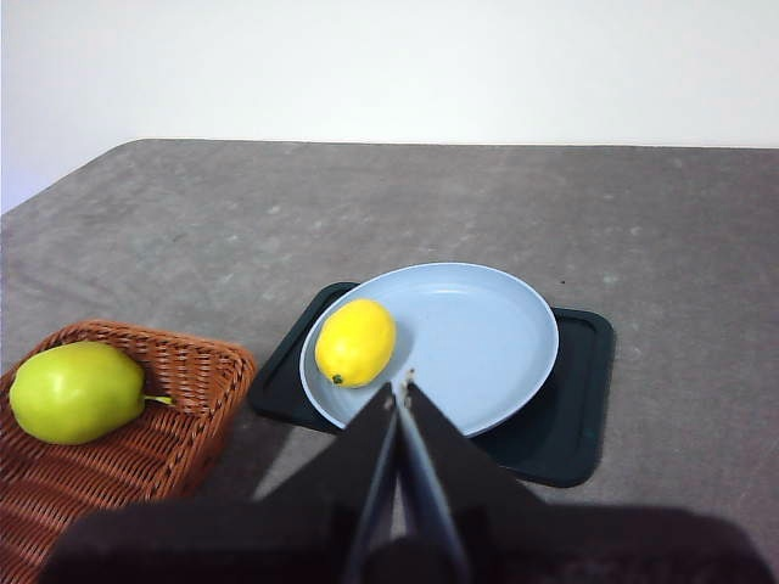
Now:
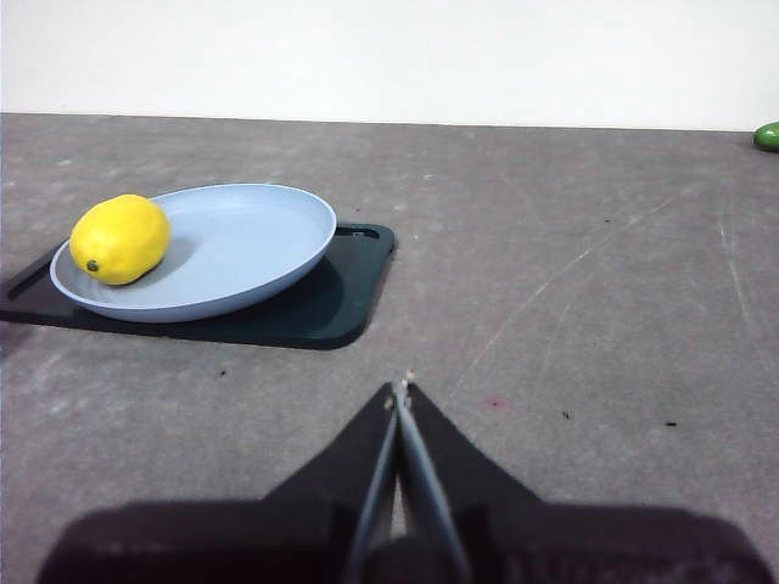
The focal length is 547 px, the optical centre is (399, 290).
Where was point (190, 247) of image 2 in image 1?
[410, 336]
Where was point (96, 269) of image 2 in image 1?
[341, 382]
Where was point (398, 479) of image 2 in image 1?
on the gripper
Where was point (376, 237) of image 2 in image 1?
[592, 330]
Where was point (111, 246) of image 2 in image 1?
[353, 361]
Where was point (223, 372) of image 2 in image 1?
hidden
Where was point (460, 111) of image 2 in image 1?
[665, 131]
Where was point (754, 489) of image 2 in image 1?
out of view
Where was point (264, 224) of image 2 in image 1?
[475, 310]
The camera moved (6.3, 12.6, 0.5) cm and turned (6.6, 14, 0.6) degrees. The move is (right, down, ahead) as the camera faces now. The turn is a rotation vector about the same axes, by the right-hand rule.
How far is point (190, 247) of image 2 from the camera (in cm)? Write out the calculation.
Same point in image 1: (410, 336)
Lens distortion: small
With the camera's turn undone = (410, 336) rotated by (-6.6, -14, -0.6) degrees = (274, 403)
Shift in y = 403 - 247 = 156 px
Pixels from centre = 403 - 290 = 113 px
Depth = (focal length * move down - pixels from centre * move ahead) / shift = (547 * 12.6 - 113 * 0.5) / 156 = (6892.2 - 56.5) / 156 = 6835.7 / 156 = 43.8 cm
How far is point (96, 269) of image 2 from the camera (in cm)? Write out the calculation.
Same point in image 1: (341, 382)
Lens distortion: small
With the camera's turn undone = (341, 382) rotated by (-6.6, -14, -0.6) degrees = (197, 458)
Shift in y = 458 - 269 = 189 px
Pixels from centre = 458 - 290 = 168 px
Depth = (focal length * move down - pixels from centre * move ahead) / shift = (547 * 12.6 - 168 * 0.5) / 189 = (6892.2 - 84) / 189 = 6808.2 / 189 = 36.0 cm
